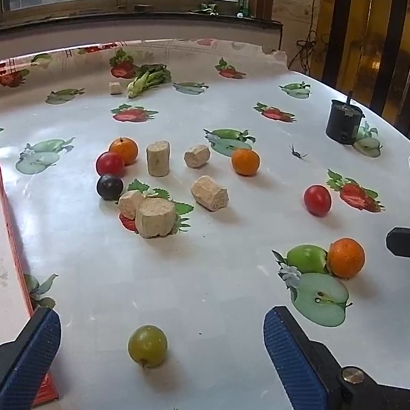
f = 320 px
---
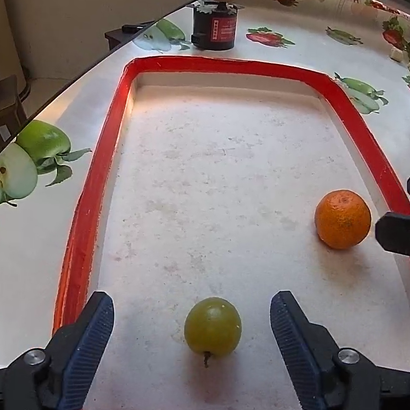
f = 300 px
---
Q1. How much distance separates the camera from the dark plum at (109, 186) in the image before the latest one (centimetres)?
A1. 32.1

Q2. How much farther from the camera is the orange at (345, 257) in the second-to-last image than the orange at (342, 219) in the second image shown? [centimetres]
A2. 8.5

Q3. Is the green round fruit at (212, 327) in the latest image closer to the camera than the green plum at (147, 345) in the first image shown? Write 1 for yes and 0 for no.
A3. 1

